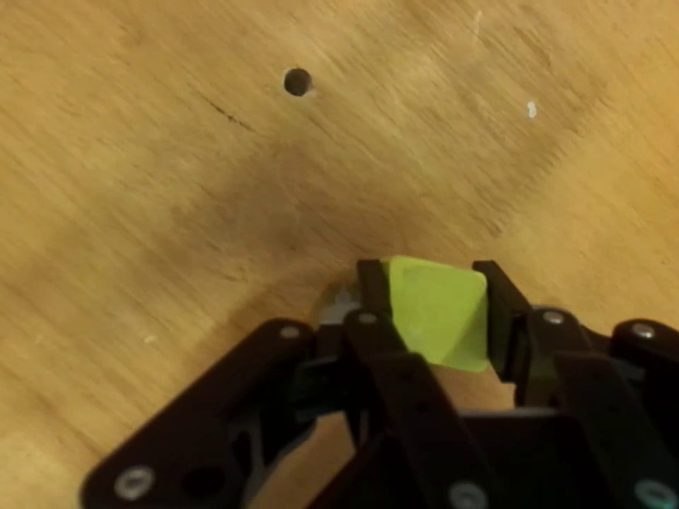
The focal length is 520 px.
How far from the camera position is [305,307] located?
185 mm

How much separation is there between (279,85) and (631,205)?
0.478 feet

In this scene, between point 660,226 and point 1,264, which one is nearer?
point 1,264

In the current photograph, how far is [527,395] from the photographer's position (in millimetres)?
123

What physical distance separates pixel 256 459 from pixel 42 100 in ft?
0.486

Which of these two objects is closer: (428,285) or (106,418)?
(428,285)

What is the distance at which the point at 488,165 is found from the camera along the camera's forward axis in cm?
19.9

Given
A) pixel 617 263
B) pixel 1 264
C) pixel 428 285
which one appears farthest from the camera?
pixel 617 263

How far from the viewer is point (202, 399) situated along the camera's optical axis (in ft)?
0.313

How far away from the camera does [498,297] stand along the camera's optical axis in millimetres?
143

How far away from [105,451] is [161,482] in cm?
11.4

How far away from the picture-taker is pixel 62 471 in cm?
17.2

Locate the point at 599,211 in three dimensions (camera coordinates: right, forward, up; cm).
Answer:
(10.3, 20.4, 1.7)

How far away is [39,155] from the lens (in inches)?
6.98

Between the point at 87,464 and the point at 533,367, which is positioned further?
the point at 87,464

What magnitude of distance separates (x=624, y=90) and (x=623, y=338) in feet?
0.441

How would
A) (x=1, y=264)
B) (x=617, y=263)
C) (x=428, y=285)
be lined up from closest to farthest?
1. (x=428, y=285)
2. (x=1, y=264)
3. (x=617, y=263)

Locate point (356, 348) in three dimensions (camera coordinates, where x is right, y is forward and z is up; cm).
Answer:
(0.4, 11.2, -2.0)

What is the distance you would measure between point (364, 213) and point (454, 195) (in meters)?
0.035

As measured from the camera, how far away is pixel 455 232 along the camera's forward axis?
0.641 feet

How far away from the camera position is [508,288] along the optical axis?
5.71 inches

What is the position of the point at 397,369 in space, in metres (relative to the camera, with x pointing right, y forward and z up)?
(0.011, 0.098, -0.022)
